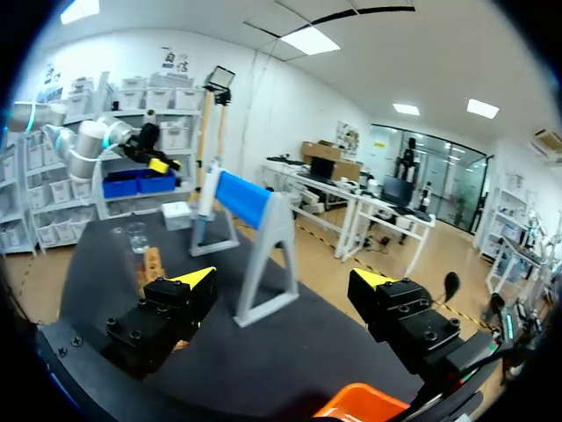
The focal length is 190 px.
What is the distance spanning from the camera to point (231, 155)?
2.582 m

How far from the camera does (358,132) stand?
183.61 inches

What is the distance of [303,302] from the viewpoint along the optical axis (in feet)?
1.324

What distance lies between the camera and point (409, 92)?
2428mm

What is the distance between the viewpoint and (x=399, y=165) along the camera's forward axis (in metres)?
2.521

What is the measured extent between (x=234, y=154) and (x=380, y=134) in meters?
4.742

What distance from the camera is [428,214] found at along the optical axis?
4.567 ft

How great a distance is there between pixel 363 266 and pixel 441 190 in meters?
4.117

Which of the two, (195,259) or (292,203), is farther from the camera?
(292,203)

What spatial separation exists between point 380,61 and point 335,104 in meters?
1.945

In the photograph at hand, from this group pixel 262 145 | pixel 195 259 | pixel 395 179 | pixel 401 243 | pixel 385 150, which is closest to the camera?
pixel 195 259

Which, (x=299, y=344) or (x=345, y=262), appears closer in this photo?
(x=299, y=344)

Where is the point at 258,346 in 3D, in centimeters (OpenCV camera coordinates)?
(-5.0, 26.7, 27.5)

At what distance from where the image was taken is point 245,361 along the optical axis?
0.780 feet

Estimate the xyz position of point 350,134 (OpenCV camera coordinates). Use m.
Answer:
(1.747, -1.878, 4.433)

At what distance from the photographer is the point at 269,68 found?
7.961 ft

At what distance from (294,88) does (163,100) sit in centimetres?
234.9

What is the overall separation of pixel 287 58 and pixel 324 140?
1964mm

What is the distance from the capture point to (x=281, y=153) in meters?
3.210

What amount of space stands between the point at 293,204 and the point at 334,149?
5.230 ft

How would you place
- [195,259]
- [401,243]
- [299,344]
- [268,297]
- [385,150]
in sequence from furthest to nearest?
[385,150] > [401,243] > [195,259] > [268,297] > [299,344]

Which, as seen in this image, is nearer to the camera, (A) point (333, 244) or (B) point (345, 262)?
(B) point (345, 262)

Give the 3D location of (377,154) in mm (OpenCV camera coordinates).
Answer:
(2940, -1645, 5218)
